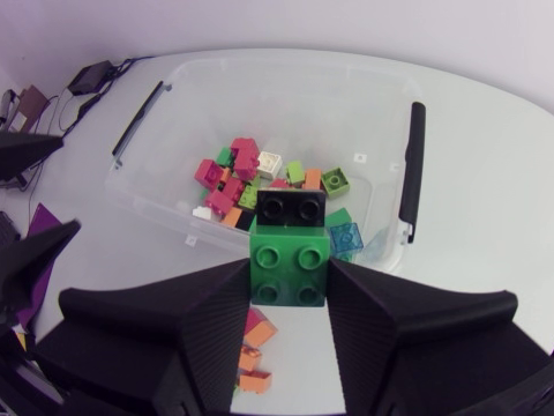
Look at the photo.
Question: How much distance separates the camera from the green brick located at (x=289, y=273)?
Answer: The green brick located at (x=289, y=273) sits about 0.097 m away.

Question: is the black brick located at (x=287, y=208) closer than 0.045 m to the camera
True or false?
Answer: False.

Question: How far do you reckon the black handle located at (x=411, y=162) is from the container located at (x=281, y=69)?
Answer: Straight line: 0.164 m.

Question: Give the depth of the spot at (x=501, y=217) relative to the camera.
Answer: 0.281 m from the camera.

